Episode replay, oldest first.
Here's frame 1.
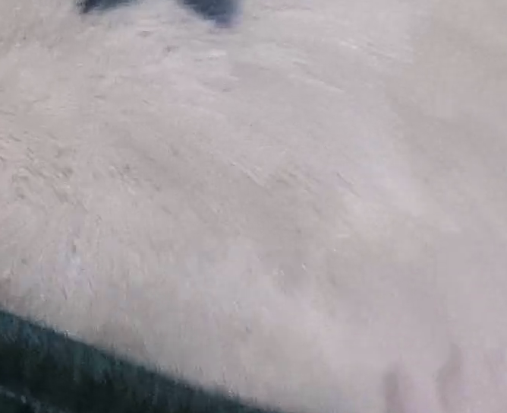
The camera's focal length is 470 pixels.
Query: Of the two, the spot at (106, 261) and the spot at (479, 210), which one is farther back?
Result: The spot at (479, 210).
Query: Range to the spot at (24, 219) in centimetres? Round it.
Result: 8 centimeters.
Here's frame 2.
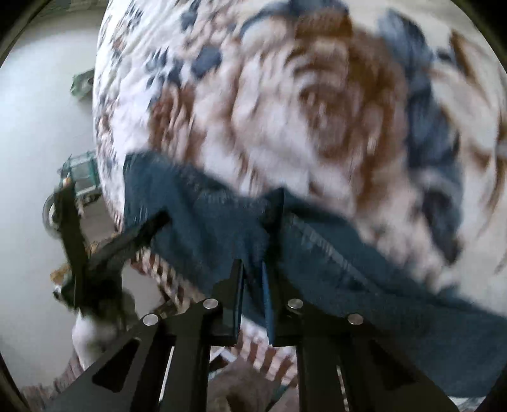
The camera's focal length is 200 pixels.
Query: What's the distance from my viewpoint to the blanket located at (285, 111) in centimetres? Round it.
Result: 12 centimeters.
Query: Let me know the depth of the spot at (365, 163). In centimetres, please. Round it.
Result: 10 centimeters.
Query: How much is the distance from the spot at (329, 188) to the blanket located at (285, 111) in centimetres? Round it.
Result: 6 centimeters.
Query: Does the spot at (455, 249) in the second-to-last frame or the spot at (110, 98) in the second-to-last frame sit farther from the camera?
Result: The spot at (455, 249) in the second-to-last frame.
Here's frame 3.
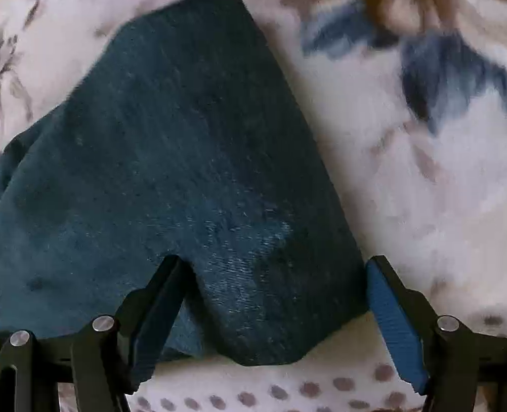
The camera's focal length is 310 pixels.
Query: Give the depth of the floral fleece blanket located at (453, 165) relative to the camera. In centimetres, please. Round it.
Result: 10 centimeters.
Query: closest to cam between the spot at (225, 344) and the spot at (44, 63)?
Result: The spot at (225, 344).
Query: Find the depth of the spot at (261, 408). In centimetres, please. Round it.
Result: 14 centimeters.
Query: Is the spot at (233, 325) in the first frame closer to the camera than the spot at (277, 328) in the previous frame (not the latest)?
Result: No.
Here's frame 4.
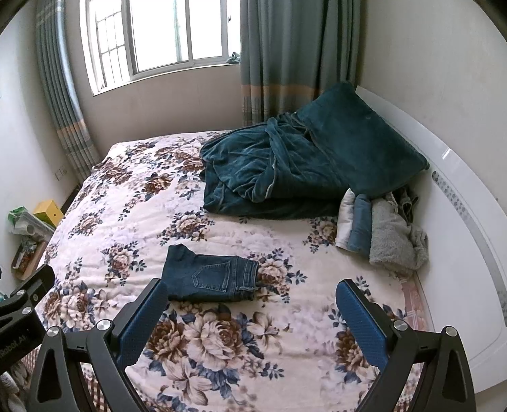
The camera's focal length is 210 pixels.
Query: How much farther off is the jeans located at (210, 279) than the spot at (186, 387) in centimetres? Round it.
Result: 23 centimeters.
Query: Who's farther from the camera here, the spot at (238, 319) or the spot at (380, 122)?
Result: The spot at (380, 122).
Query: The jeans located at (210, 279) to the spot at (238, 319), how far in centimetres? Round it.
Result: 16 centimeters.
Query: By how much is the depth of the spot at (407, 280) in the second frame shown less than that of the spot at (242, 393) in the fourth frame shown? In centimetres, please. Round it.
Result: 31 centimeters.
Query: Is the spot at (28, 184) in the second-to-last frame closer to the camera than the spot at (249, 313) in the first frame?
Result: No.
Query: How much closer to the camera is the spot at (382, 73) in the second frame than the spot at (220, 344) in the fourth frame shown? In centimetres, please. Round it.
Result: 45 centimeters.
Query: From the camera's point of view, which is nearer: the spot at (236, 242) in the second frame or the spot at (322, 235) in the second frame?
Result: The spot at (322, 235) in the second frame.
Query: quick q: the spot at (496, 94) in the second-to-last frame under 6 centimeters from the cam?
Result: No.
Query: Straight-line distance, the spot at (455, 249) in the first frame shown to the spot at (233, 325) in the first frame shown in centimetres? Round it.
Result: 6 centimeters.
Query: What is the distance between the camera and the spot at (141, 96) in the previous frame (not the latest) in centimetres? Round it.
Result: 11 centimeters.
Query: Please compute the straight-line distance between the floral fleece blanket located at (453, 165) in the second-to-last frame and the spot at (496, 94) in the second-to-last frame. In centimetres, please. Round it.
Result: 4 centimeters.
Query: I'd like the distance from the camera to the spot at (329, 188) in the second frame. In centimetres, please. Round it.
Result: 12 centimeters.
